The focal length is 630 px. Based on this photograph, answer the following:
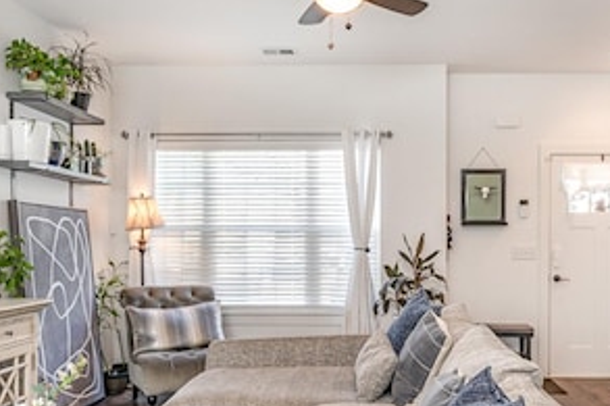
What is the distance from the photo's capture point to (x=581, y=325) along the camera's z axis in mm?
5286

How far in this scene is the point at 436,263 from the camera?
5260 mm

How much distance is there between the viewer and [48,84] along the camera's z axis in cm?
425

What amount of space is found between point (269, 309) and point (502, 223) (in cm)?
215

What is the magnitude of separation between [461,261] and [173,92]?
113 inches

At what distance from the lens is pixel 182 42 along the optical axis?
4.99 meters

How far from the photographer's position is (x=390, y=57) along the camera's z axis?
5.15 meters

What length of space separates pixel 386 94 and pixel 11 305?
329cm

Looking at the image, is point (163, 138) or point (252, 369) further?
point (163, 138)

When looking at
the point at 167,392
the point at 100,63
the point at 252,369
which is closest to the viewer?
the point at 252,369

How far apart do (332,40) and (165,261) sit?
238 centimetres

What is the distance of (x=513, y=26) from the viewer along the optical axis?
14.0ft

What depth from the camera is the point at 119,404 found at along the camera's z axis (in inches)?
191

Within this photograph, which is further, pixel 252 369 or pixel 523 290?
pixel 523 290

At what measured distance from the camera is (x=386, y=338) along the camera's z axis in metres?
3.30

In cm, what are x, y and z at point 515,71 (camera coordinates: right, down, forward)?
(187, -116, 543)

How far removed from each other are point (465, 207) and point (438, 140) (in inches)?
25.2

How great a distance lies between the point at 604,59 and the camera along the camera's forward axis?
196 inches

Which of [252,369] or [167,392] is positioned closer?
[252,369]

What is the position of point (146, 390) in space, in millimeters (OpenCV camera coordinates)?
(-1078, 1317, 4576)

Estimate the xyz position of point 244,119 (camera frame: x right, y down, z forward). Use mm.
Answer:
(-482, -704, 5561)

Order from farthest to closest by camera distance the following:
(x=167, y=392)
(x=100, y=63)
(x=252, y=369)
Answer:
1. (x=100, y=63)
2. (x=167, y=392)
3. (x=252, y=369)

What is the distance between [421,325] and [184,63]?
11.6 feet
